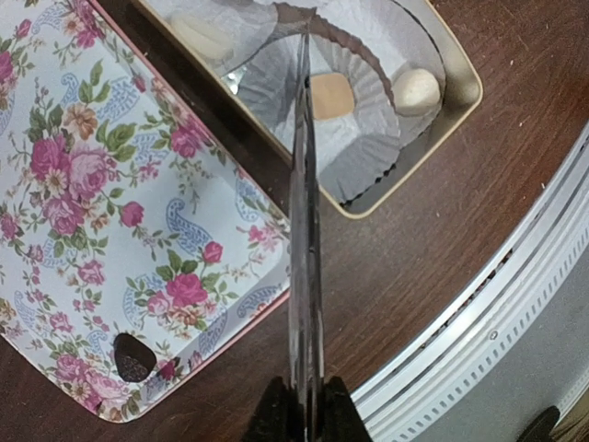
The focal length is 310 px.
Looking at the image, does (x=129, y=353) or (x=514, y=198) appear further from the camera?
(x=514, y=198)

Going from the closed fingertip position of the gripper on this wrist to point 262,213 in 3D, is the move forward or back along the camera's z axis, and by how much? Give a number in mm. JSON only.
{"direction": "forward", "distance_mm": 81}

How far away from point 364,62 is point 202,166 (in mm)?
109

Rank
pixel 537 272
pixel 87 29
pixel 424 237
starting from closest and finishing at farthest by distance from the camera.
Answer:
pixel 87 29 < pixel 424 237 < pixel 537 272

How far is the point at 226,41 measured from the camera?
0.149 metres

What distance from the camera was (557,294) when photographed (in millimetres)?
278

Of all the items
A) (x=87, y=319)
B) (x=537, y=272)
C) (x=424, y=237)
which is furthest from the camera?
(x=537, y=272)

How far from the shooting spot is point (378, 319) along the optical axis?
0.741 feet

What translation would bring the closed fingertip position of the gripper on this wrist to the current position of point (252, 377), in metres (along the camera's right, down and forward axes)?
(-0.039, 0.059, 0.122)

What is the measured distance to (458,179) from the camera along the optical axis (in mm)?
212

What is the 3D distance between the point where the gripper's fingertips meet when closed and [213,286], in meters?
0.109

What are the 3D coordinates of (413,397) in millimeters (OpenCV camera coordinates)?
(107, 162, 258)

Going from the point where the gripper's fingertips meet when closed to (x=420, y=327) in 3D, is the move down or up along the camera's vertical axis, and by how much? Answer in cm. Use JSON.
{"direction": "down", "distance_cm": 2.9}

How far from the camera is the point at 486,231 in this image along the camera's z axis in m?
0.230

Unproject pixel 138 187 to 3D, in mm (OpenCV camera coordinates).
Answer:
(-95, -24, 160)

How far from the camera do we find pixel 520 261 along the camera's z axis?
0.814 ft

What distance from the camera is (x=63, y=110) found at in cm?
13.8

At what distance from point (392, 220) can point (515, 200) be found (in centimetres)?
13.1

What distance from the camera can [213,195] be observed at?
0.172m

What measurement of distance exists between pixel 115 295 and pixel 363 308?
6.81 inches

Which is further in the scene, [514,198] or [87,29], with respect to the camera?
[514,198]

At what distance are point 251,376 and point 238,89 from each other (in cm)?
19.6

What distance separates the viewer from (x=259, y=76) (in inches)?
6.07

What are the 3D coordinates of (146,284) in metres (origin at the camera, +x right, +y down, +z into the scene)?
(-0.098, 0.035, 0.175)

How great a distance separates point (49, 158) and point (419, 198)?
0.247 meters

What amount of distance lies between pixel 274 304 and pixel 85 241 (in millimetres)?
126

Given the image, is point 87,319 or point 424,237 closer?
point 87,319
